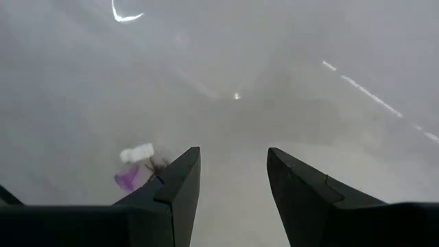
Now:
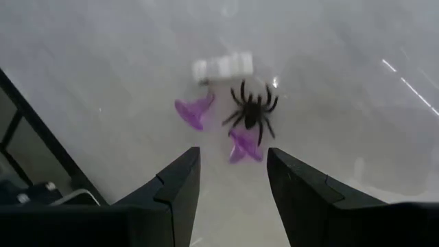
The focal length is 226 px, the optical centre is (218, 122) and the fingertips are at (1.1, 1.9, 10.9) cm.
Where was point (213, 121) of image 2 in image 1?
[140, 182]
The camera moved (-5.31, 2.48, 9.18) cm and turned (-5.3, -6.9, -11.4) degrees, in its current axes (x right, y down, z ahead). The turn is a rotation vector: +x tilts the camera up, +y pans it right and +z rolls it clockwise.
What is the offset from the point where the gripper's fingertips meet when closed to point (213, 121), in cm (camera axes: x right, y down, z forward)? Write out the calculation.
Match in image 1: (140, 182)
Lens distortion: small
With the camera's turn undone = (140, 182) rotated by (5.3, 6.9, 11.4) degrees = (163, 146)
Disparity in x = 163 - 213 = -50 px
Pixels from centre = 163 - 218 = -55 px
Depth = (focal length * move right - pixels from centre * move ahead) / disparity = (226 * (-5.31) - (-55) * 9.18) / (-50) = (-1200.06 - (-504.9)) / (-50) = -695.16 / (-50) = 13.9 cm
Right of the camera = (x - centre x) * depth / focal length = (213 - 218) * 13.9 / 226 = -0.3 cm
Down from the camera = (y - centre y) * depth / focal length = (121 - 122) * 13.9 / 226 = -0.1 cm
From the fingertips = (right, down, depth) - fingertips = (-0.3, -0.1, 13.9) - (1.1, 1.9, 10.9) = (-1.4, -2.0, 3.0) cm
Would closing now pinch that exact spot? no
